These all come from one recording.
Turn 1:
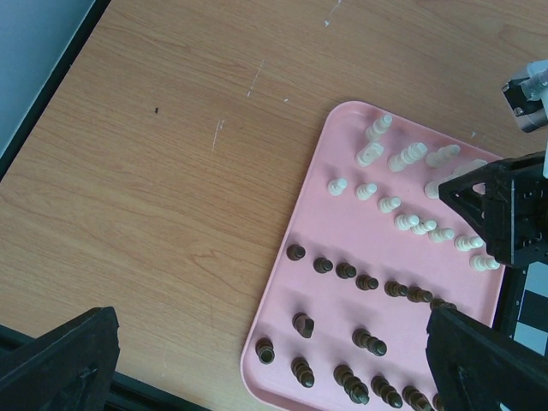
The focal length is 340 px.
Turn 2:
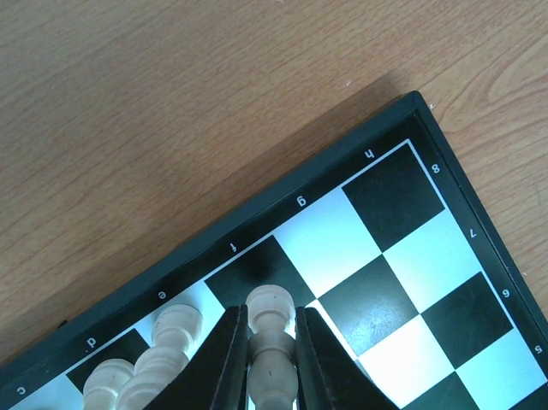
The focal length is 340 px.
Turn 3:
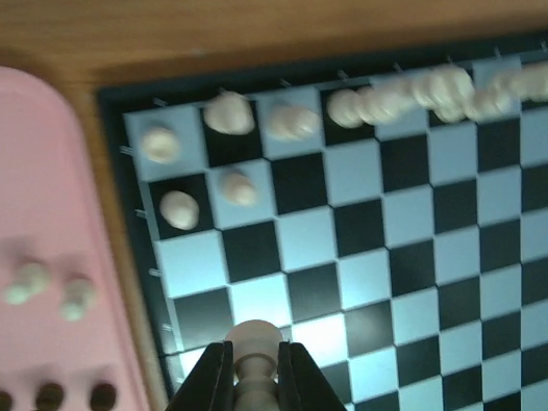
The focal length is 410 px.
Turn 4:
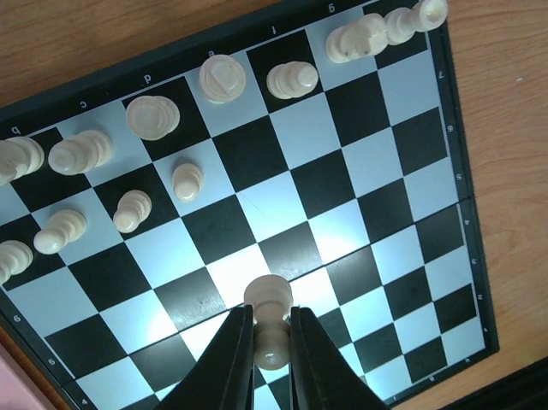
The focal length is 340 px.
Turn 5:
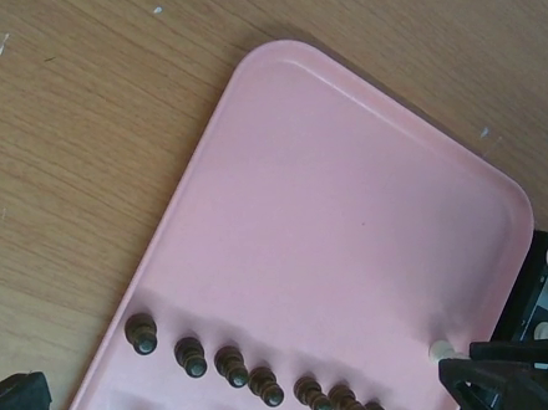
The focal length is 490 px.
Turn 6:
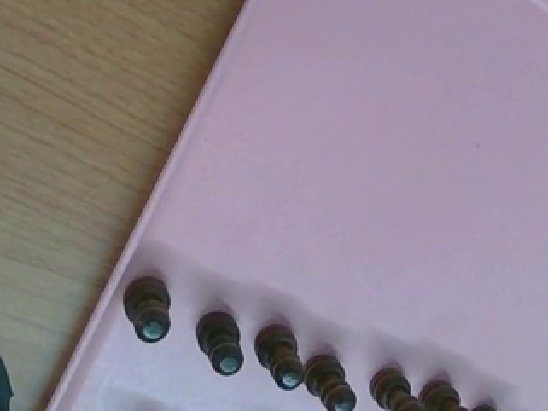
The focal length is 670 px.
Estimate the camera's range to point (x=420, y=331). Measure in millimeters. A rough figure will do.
269
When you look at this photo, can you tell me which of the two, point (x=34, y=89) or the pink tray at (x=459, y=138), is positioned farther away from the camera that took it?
pink tray at (x=459, y=138)
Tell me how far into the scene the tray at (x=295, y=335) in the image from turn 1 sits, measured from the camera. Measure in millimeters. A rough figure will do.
314
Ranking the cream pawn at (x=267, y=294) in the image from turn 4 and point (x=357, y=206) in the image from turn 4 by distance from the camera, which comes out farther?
point (x=357, y=206) in the image from turn 4
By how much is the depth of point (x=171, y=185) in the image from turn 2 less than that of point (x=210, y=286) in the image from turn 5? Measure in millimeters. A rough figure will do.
121
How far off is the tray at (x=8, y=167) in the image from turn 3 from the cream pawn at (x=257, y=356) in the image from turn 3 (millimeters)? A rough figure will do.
168
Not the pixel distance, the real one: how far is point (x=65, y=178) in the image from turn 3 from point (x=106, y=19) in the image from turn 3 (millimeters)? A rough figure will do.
80
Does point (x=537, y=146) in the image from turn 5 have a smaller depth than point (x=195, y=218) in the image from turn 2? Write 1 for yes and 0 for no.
0
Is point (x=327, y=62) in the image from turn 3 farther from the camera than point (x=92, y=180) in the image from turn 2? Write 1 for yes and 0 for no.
1
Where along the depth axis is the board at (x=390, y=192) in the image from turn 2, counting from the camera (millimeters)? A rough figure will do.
130
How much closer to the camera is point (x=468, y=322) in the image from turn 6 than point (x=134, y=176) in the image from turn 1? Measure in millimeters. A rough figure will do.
53
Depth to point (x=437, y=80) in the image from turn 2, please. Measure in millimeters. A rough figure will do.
144
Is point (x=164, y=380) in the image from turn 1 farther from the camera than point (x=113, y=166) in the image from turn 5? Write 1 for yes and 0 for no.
1
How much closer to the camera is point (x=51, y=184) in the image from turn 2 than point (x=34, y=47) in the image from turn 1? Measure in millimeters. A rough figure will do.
201
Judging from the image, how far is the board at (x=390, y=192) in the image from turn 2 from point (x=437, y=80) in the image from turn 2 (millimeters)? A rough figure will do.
57
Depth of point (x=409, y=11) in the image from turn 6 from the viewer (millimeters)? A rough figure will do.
240
